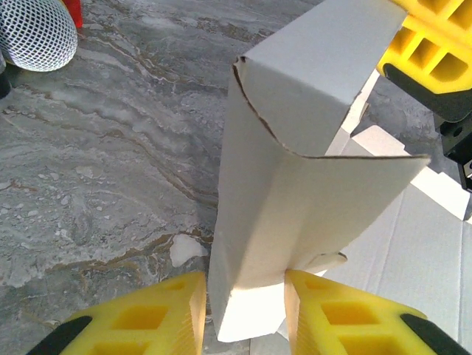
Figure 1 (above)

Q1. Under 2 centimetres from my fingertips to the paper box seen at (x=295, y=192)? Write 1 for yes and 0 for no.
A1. 0

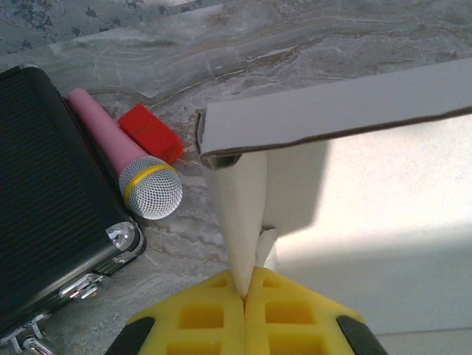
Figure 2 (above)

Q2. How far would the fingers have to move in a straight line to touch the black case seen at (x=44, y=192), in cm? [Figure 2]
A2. ~19.1 centimetres

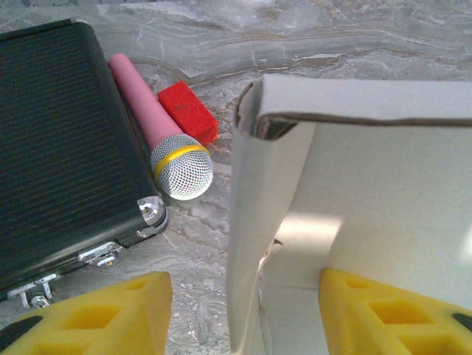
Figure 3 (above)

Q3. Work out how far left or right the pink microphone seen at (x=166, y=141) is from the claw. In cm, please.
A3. Left 6.4 centimetres

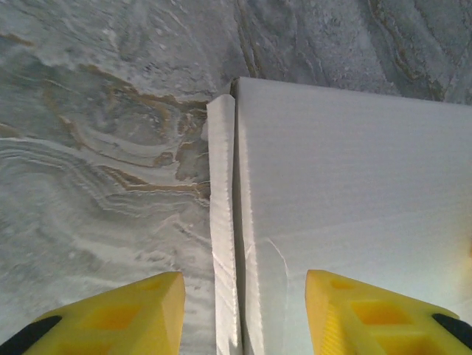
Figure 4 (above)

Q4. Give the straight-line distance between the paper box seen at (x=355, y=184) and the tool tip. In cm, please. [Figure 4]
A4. ~9.2 centimetres

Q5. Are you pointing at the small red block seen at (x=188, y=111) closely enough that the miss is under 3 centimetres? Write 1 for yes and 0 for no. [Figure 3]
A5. 0

